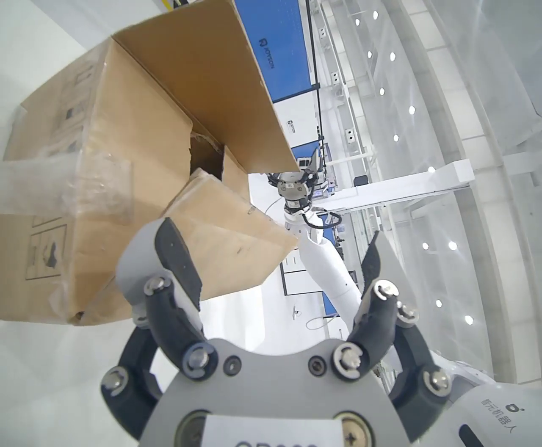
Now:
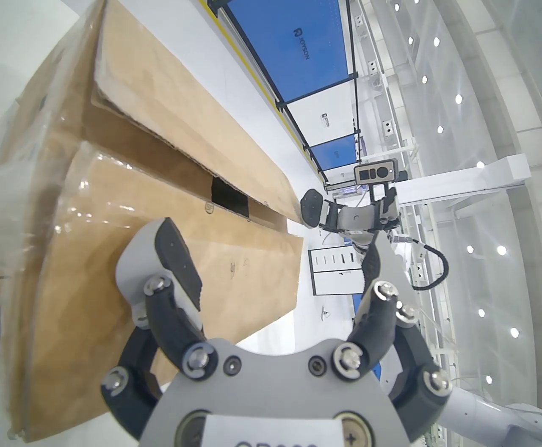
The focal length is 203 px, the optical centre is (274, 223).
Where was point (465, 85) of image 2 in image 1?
[417, 97]
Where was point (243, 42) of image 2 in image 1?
hidden
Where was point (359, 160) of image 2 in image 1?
[324, 165]
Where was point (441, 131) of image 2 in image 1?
[396, 139]
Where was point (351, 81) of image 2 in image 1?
[314, 91]
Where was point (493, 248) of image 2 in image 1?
[445, 244]
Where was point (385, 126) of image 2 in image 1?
[347, 134]
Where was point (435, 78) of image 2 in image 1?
[391, 90]
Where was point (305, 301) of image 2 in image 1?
[276, 301]
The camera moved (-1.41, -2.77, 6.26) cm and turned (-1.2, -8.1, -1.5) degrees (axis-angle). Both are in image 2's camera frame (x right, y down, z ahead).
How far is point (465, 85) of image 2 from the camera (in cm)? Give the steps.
Match in image 1: (417, 97)
Lens distortion: too large to triangulate
Depth: about 437.9 cm
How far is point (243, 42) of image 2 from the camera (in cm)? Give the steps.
Match in image 1: hidden, so can't triangulate
Depth: about 194.2 cm
